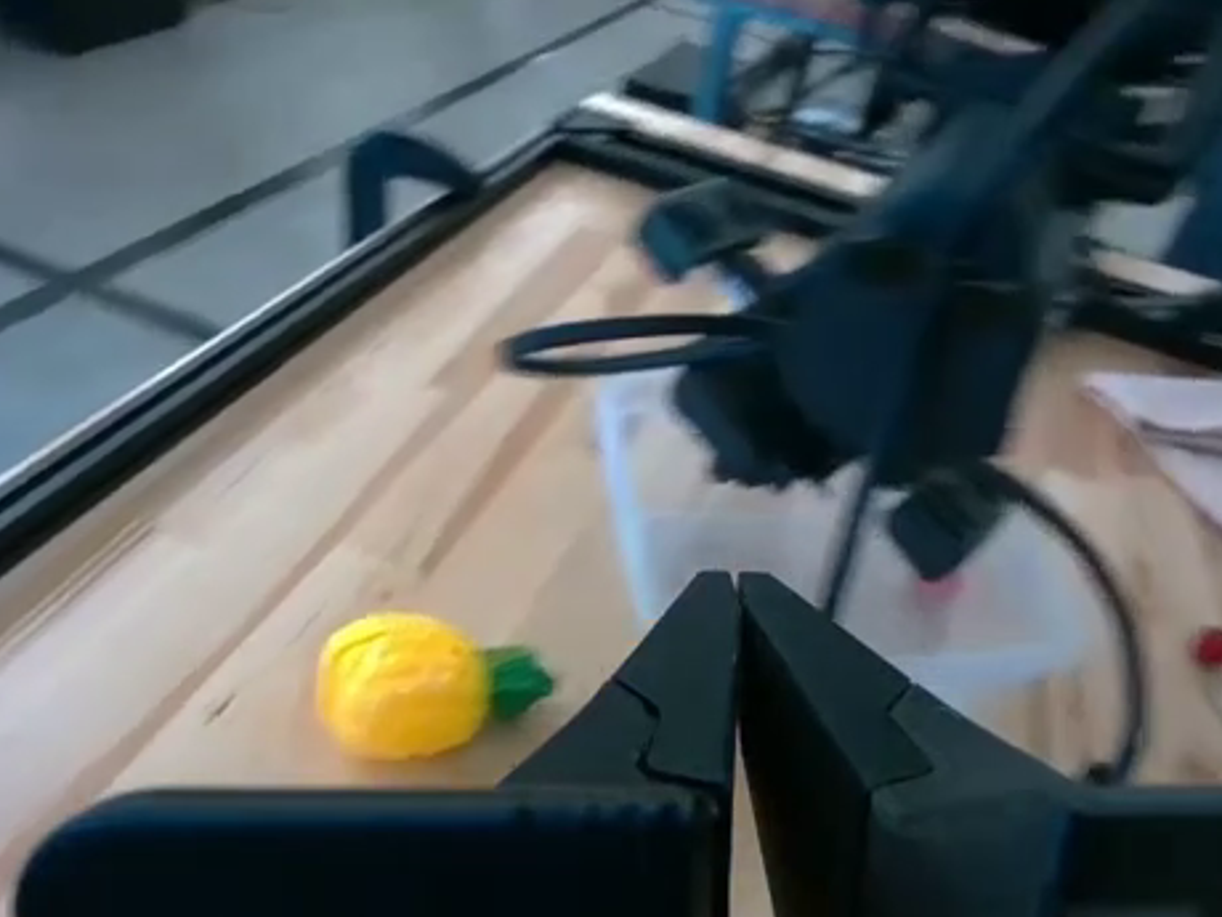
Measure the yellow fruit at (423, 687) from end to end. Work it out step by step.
Real span ≈ 8.1 cm
Edge pixels: (314, 687), (553, 687)
Apparent span = 553 - 314 = 239 px
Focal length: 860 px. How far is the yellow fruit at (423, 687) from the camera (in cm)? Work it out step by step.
Distance from the camera = focal length * real span / apparent span = 860 * 8.1 / 239 = 29.1 cm
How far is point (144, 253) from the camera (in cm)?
218.7
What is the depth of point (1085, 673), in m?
0.388
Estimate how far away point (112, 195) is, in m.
2.385
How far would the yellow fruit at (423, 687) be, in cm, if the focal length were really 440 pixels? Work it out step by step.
Distance from the camera = focal length * real span / apparent span = 440 * 8.1 / 239 = 14.9 cm
